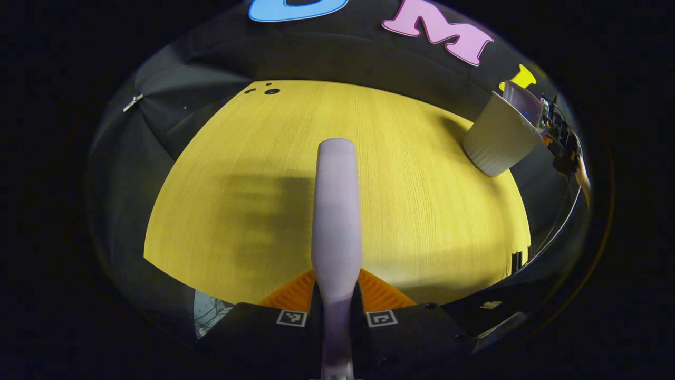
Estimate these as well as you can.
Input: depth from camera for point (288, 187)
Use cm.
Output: About 26.6 cm from the camera.
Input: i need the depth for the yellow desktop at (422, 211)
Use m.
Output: It's about 0.271 m away.
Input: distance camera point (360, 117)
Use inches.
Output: Depth: 15.4 in.
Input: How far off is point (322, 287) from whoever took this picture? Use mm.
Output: About 96 mm.
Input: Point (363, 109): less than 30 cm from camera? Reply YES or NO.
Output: NO
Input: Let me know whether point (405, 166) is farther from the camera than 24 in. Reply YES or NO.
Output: NO
